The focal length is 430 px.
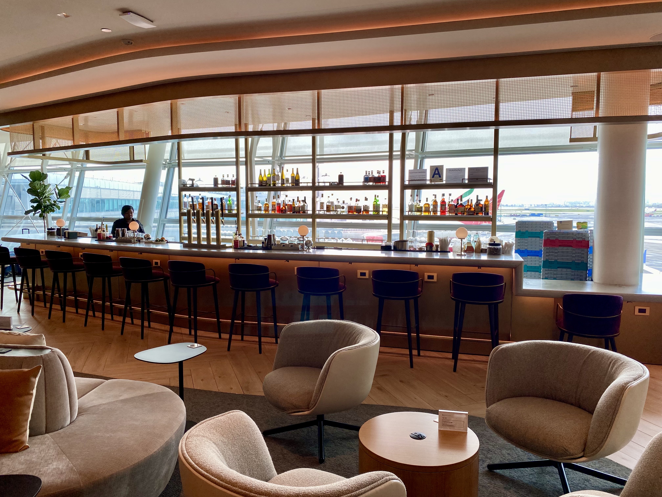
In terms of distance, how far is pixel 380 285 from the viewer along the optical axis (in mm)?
4582

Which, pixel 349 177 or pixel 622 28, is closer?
pixel 622 28

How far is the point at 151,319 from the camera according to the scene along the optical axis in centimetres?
629

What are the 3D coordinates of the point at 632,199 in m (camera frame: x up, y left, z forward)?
(0.55, -3.40, 4.90)

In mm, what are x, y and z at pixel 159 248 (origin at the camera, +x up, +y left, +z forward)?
(-6, 2339, 5926)

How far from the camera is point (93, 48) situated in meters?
5.32

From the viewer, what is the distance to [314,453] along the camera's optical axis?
2889 mm

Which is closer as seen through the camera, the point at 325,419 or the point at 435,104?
the point at 325,419

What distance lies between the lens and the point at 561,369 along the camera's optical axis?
2.71 m

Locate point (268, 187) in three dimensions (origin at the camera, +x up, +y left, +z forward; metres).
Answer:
(1.01, 1.02, 7.17)

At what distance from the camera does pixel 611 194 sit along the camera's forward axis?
4973 millimetres

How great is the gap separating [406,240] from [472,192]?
161cm

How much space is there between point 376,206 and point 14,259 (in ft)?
20.5

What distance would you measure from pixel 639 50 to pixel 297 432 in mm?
4805

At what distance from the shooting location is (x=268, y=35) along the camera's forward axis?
480cm

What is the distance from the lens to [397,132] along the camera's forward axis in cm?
565

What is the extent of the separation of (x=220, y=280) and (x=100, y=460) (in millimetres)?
3628

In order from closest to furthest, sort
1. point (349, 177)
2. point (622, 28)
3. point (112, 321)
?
1. point (622, 28)
2. point (112, 321)
3. point (349, 177)

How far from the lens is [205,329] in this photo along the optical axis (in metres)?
5.84

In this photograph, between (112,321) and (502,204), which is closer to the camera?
(112,321)

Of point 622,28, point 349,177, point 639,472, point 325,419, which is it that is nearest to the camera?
point 639,472

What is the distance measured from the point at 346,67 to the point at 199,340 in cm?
380

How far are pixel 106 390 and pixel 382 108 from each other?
4111 millimetres
